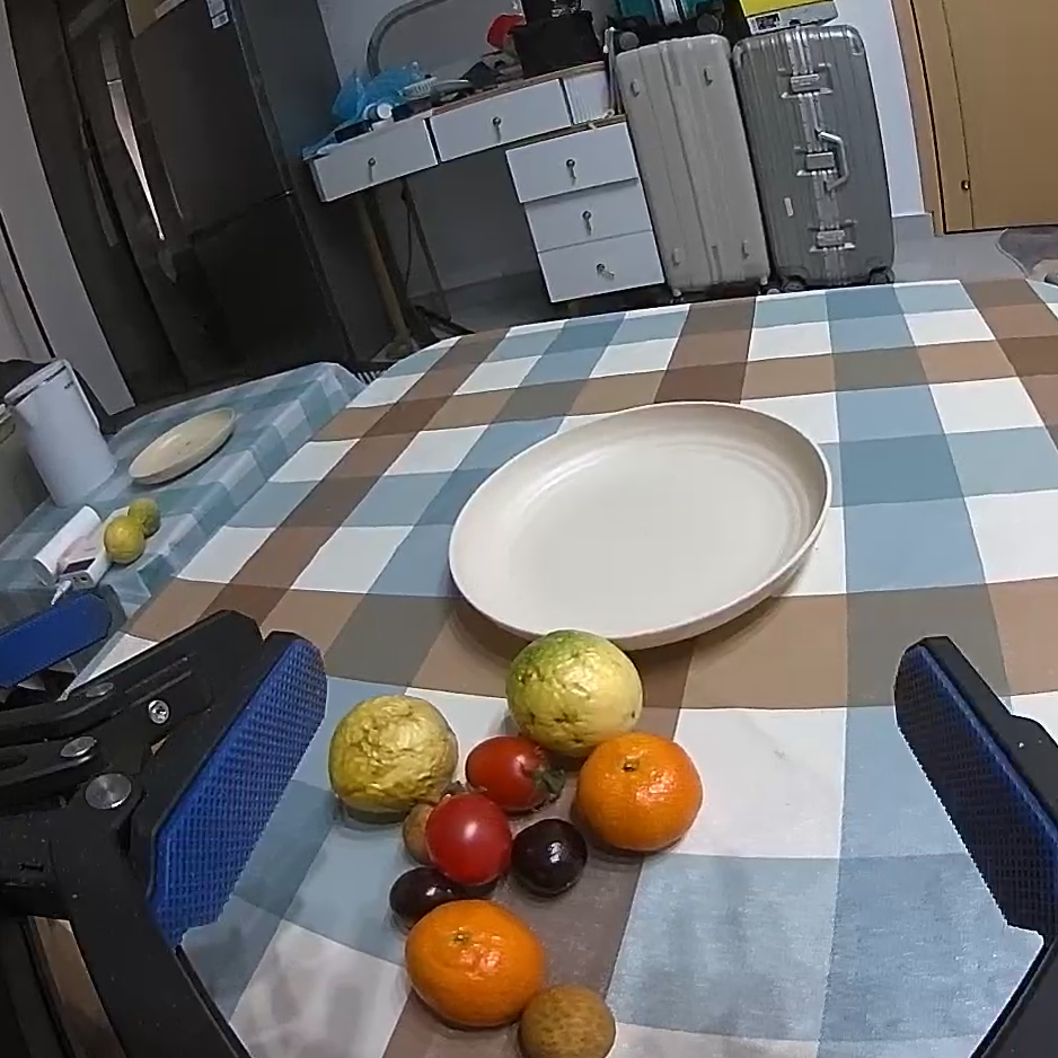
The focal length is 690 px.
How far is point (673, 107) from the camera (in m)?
1.728
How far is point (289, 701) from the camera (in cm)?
9.5
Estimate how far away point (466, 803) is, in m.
0.203
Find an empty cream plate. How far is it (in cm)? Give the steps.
Position in the image: (641, 536)
Opposite edges: (450, 571), (830, 486)
Size in the image = sqrt((830 - 450)^2 + (571 - 486)^2) = 389 px
Physical size: about 19.6 cm
Depth = focal length * physical size / size in the image = 690 * 19.6 / 389 = 34.8 cm
